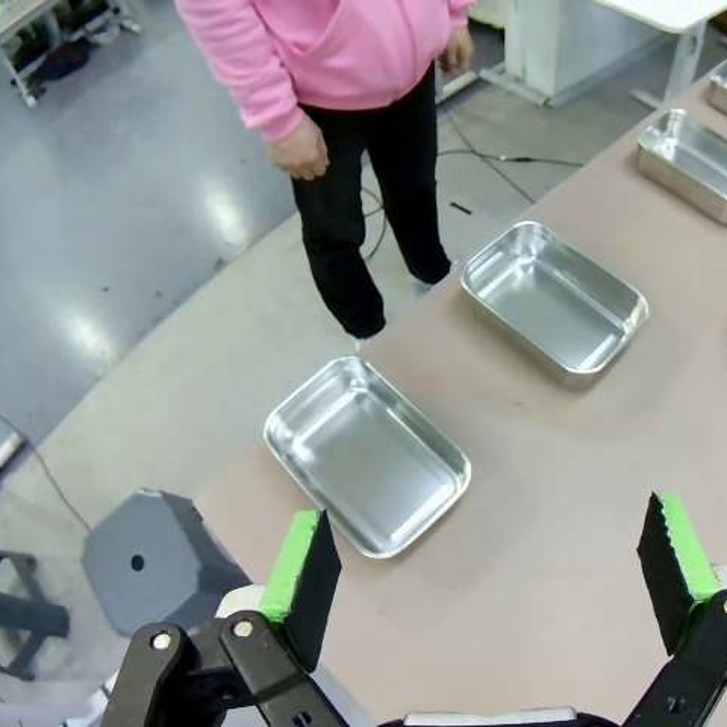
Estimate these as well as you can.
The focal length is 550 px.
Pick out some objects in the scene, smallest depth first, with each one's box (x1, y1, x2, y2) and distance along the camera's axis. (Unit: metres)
1. rectangular metal tray: [264, 357, 471, 559], 0.534 m
2. rectangular metal tray: [462, 221, 648, 389], 0.603 m
3. gray plastic stool: [82, 489, 250, 636], 0.939 m

